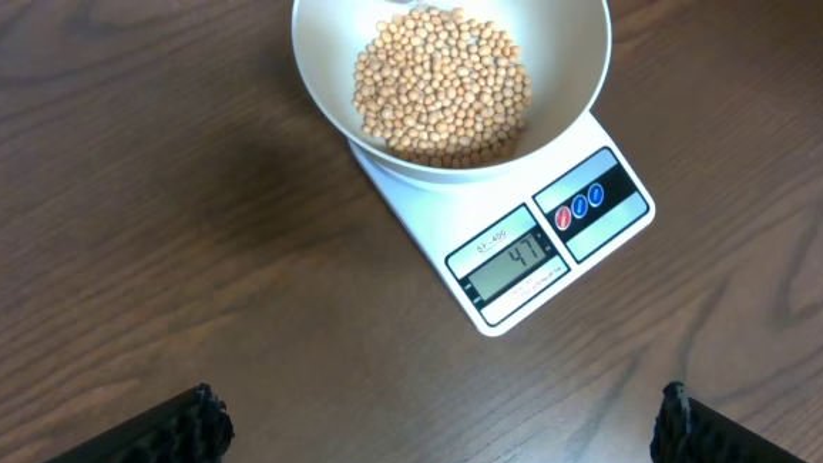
Need the left-right offset of the scale at <557, 234> wrt the fingertips. 75 mm to the right.
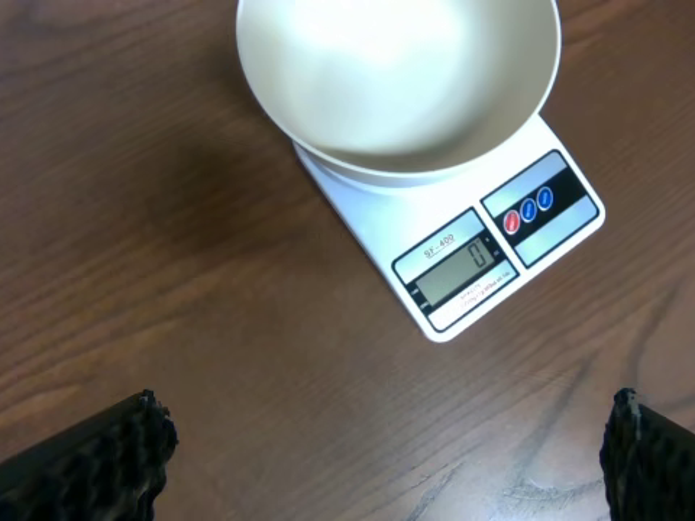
Need the left-right offset of the grey display at <462, 261> wrt the fingertips. 46 mm to the right.
